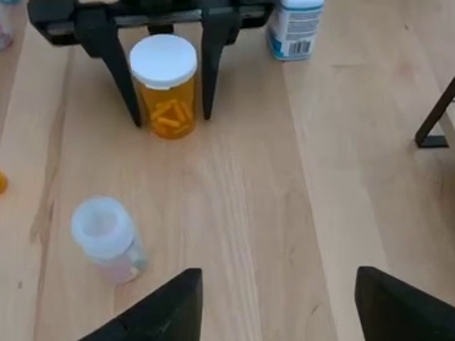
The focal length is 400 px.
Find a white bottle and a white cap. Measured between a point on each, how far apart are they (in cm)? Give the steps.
White bottle: pixel (291, 28), depth ≈ 33.5 cm
White cap: pixel (163, 55), depth ≈ 27.0 cm
Gap in the image plane ≈ 10.8 cm
Depth gap = 33.5 − 27.0 = 6.5 cm
Distance = √(gap in the image plane² + depth gap²) = √(10.8² + 6.5²) = 12.6 cm
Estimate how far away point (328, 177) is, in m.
0.306
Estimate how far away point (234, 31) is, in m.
0.309
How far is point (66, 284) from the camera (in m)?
0.259
